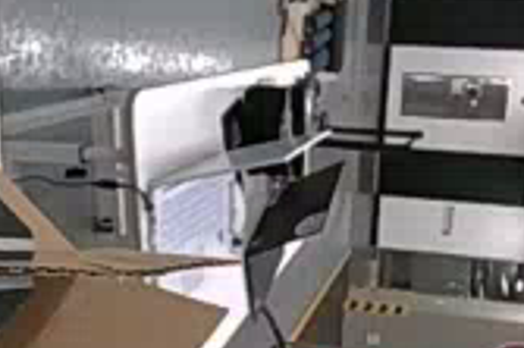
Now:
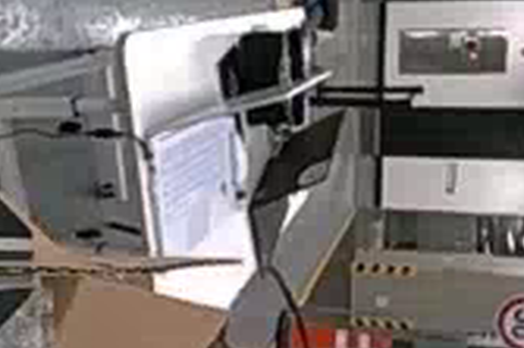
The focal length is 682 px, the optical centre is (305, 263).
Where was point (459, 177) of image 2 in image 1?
[456, 220]
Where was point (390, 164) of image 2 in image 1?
[388, 204]
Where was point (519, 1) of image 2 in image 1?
[520, 52]
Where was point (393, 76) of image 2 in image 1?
[394, 119]
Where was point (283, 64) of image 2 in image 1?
[285, 118]
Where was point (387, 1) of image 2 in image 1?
[392, 45]
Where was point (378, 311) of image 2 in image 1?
out of view
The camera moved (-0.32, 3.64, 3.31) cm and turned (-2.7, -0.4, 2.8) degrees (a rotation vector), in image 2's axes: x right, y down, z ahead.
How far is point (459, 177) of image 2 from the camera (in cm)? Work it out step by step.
In image 1: (456, 220)
Lens distortion: small
Corrected for the turn = (456, 220) rotated by (2.7, 0.4, -2.8) degrees = (459, 180)
Parallax in y = 180 − 177 = 3 px, too small to triangulate
Estimated depth ≈ 1007.9 cm
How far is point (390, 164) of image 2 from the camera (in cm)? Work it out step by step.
In image 1: (388, 204)
Lens distortion: small
Corrected for the turn = (388, 204) rotated by (2.7, 0.4, -2.8) degrees = (390, 167)
Parallax in y = 167 − 164 = 3 px, too small to triangulate
Estimated depth ≈ 1029.0 cm
